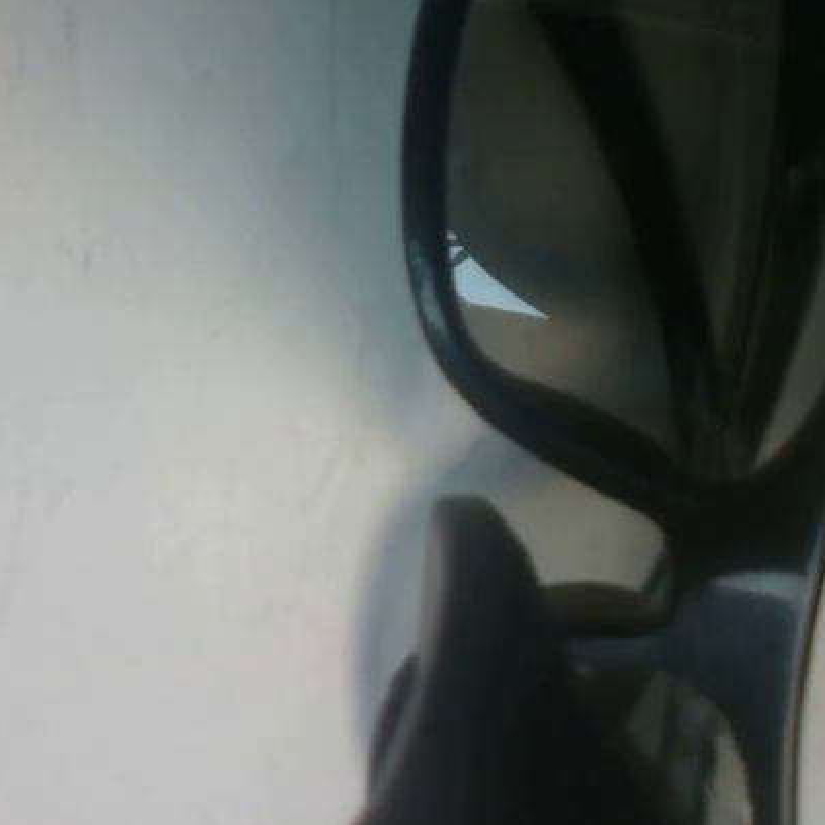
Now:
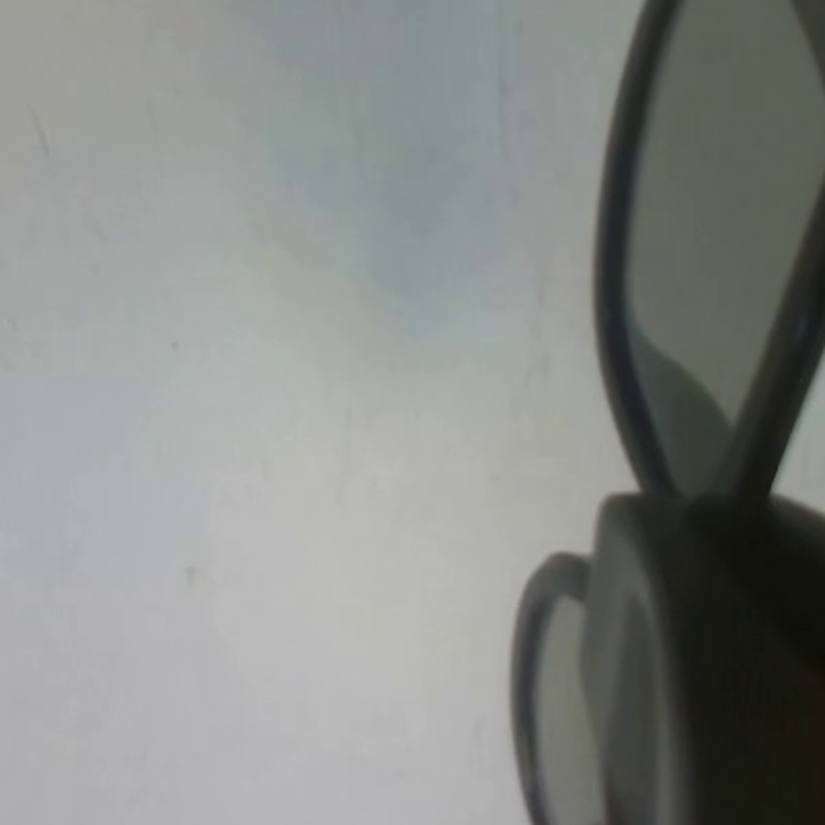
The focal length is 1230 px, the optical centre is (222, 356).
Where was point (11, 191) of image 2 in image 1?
out of view
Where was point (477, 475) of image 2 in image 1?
[221, 566]
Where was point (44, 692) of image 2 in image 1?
out of view
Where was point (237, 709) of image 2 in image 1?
out of view
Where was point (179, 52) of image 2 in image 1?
out of view
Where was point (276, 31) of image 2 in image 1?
out of view
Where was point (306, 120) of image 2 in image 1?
out of view
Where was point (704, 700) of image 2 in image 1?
on the gripper
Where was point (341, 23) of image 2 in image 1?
out of view
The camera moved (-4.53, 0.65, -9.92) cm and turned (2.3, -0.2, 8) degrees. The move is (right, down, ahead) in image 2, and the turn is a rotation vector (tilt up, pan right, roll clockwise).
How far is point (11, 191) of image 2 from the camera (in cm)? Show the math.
In image 1: out of view, so can't triangulate
Depth ≈ 21.4 cm
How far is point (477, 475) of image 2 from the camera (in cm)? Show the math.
In image 1: (221, 566)
Lens distortion: small
With the camera's turn undone = (221, 566) rotated by (-2.3, 0.2, -8) degrees = (258, 615)
Disparity in x = 258 − 477 = -219 px
Pixels from centre = 258 − 222 = 36 px
Depth = (focal length × move right − pixels from centre × move ahead) / disparity = (1230 × (-4.53) − 36 × (-9.92)) / (-219) = (-5571.9 − (-357.12)) / (-219) = -5214.78 / (-219) = 23.8 cm
